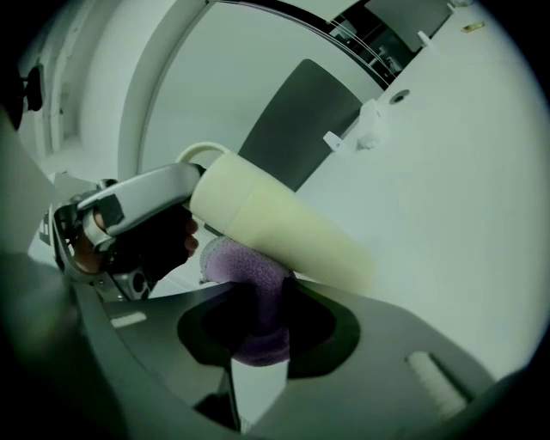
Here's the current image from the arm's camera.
How far does the drink container at pixel (275, 219) lie from the point of view of this shot, in m?
Answer: 0.079 metres.
how far apart the drink container at pixel (275, 219) and the purple cloth at pixel (245, 271)
(Unit: m)
Answer: 0.046 metres.
From the camera's point of view, which is nearer: pixel (300, 112) or the purple cloth at pixel (245, 271)?
Answer: The purple cloth at pixel (245, 271).
Pixel (186, 270) — depth, in m?
Answer: 0.687 metres.
Out of pixel (336, 248) and pixel (376, 137), which is closer in?
Answer: Pixel (336, 248).
Could you work out the distance between pixel (369, 238) and pixel (186, 270), in m?
Answer: 0.901 metres.
hey which is further back, pixel (190, 137) or pixel (255, 155)
Answer: Pixel (190, 137).
